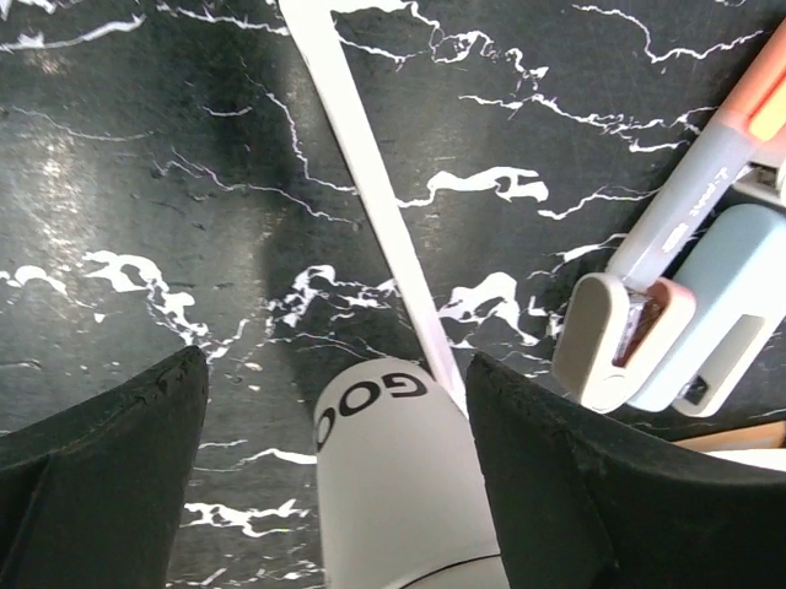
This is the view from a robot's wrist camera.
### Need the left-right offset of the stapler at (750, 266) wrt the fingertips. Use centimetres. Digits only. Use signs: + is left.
-17.4

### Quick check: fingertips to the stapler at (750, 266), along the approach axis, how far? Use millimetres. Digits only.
69

